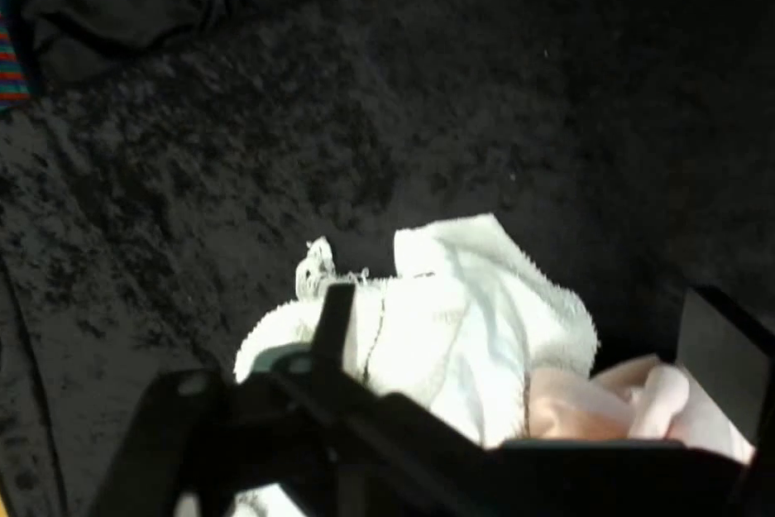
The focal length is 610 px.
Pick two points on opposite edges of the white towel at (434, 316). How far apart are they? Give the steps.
True size ≈ 18.1 cm
Edge pixels: (296, 280), (593, 359)
Apparent size = sqrt((593 - 296)^2 + (359 - 280)^2) = 307 px
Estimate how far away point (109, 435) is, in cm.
45.1
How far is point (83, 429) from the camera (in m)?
0.455
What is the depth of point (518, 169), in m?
0.352
